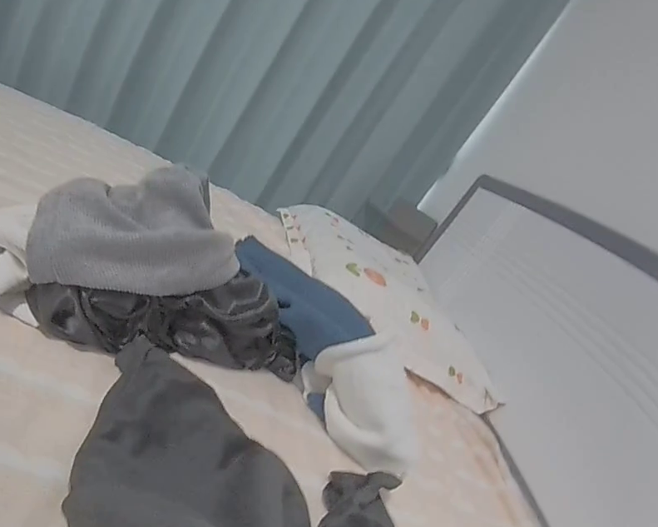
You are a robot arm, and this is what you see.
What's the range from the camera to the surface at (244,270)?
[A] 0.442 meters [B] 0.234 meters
[A]
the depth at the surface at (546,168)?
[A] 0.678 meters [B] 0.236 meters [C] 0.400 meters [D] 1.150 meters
[D]
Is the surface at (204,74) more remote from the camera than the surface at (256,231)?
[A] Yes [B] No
[A]
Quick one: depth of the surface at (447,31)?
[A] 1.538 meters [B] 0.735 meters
[A]
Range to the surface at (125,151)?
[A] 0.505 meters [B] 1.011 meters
[B]
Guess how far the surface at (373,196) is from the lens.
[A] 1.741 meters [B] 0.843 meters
[A]
